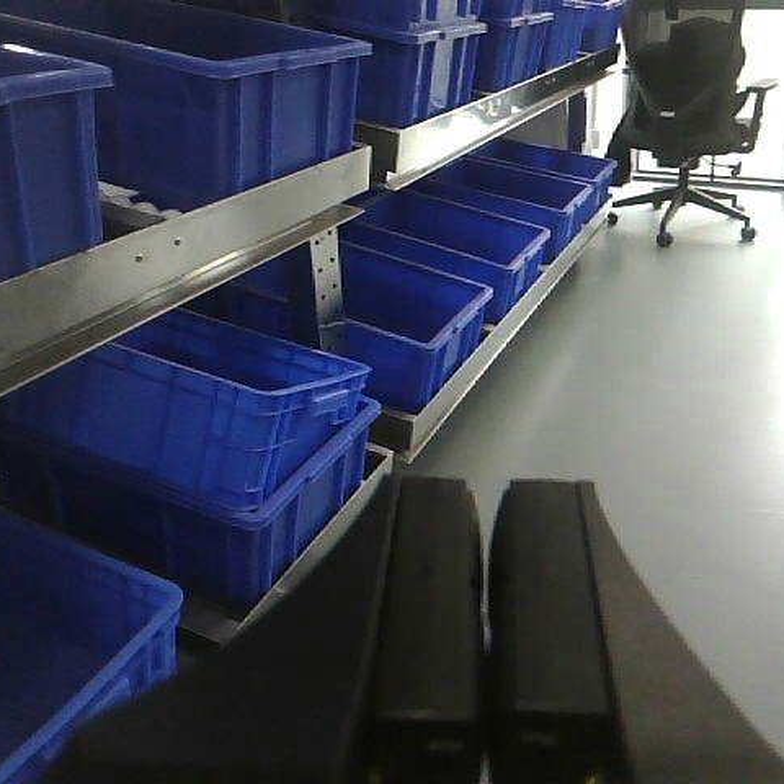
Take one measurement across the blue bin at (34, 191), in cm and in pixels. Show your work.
Actual span ~ 19.5 cm
Edge pixels: (34, 53), (34, 267)
Span in pixels = 267 - 53 = 214 px
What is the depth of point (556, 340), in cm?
239.7
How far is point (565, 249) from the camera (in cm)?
247.5
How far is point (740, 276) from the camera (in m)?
2.884
